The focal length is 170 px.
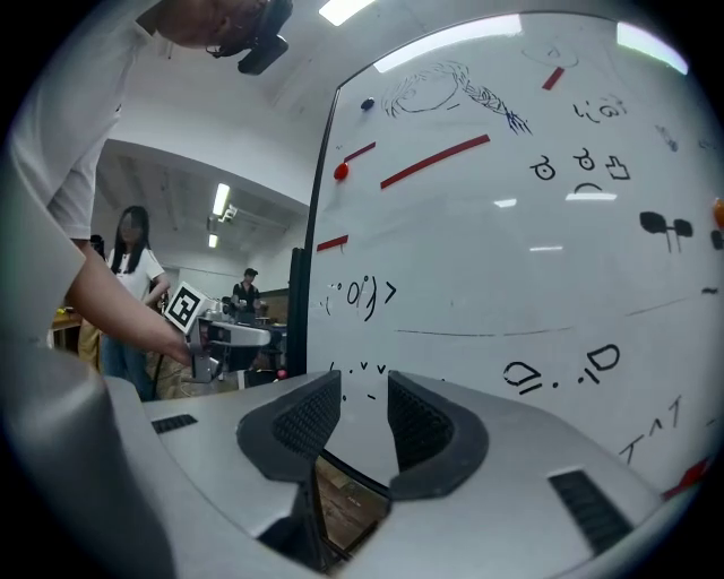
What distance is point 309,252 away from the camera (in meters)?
0.27

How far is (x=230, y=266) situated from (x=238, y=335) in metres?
5.05

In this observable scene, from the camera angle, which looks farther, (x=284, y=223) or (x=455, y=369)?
(x=284, y=223)

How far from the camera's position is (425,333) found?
5.46 inches

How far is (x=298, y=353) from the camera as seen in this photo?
0.24 meters

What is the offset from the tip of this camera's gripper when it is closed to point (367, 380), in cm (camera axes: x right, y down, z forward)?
(1.2, 4.7, 6.2)

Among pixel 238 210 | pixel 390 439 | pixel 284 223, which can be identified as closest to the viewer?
pixel 390 439

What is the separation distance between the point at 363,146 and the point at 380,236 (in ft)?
0.56

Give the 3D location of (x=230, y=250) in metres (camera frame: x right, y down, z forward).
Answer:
(-3.598, -0.984, 3.929)

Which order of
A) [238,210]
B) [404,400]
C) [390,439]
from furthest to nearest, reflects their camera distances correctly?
[238,210] → [390,439] → [404,400]

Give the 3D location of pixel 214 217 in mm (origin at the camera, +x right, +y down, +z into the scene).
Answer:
(-3222, -1502, 2886)

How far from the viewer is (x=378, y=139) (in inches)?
8.08

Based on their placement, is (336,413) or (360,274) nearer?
(336,413)

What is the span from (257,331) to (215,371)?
116 mm

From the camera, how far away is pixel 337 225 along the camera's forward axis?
232 mm

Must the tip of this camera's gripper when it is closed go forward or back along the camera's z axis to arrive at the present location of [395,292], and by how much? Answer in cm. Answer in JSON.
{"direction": "forward", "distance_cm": 5.6}

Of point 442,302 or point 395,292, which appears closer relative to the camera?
point 442,302

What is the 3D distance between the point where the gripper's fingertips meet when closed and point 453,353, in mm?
80

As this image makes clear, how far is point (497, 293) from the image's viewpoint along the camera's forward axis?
0.11 metres

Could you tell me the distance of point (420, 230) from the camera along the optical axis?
0.504ft

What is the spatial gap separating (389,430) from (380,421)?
0.01 metres

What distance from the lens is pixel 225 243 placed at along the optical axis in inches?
151.30

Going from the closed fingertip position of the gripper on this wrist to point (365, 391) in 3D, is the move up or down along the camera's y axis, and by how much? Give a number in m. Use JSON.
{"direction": "down", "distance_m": 0.060}

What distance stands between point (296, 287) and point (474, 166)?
274 millimetres

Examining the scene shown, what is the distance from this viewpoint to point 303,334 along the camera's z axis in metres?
0.25

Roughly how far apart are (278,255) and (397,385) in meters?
4.06

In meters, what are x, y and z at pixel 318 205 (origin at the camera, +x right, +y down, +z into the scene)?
(-0.075, -0.140, 0.272)
